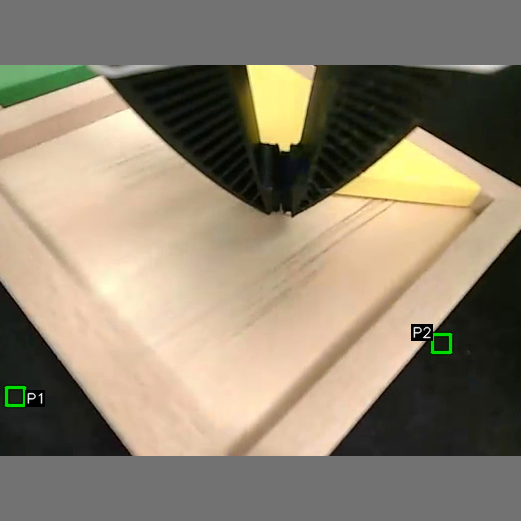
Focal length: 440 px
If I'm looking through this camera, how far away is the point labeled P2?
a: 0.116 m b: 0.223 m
a: 0.116 m
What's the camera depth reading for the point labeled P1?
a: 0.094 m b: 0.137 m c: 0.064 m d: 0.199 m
a: 0.094 m
